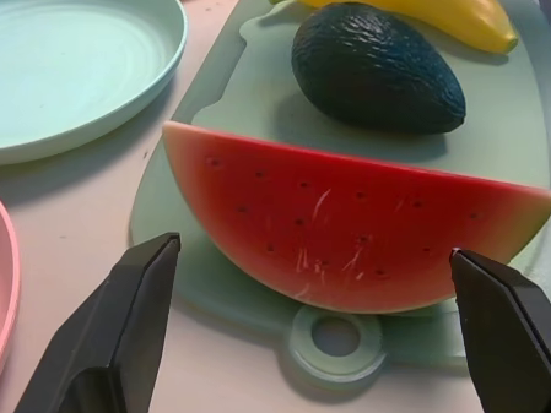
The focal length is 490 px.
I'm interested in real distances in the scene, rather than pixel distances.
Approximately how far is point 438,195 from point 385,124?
110mm

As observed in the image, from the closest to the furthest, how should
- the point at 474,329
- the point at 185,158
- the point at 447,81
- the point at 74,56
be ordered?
1. the point at 474,329
2. the point at 185,158
3. the point at 447,81
4. the point at 74,56

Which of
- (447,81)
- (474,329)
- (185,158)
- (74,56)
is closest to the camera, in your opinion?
(474,329)

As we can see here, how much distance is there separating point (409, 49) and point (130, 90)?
0.538 ft

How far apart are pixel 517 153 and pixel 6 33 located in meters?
0.336

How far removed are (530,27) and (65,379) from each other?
0.354 metres

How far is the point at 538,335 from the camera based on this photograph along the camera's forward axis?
8.6cm

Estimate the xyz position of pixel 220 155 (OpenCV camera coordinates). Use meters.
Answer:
(-0.019, -0.018, 0.168)

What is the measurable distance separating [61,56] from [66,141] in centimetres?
10.9

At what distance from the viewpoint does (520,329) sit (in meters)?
0.090

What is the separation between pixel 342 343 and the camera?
181 mm

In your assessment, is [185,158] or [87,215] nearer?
[185,158]

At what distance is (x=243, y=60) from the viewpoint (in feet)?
1.034

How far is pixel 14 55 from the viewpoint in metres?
0.324

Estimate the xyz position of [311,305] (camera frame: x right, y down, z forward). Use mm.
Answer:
(13, 38, 181)

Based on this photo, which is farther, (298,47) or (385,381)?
(298,47)

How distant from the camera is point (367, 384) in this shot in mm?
179

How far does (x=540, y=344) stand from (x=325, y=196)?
8.5 cm

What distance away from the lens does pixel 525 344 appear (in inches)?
3.45

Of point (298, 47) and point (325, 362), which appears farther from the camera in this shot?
point (298, 47)

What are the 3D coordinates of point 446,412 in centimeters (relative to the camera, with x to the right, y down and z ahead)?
(6.2, 7.6, 17.3)

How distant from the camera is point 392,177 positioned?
0.491 ft

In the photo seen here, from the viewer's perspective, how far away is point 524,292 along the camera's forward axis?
0.097 meters
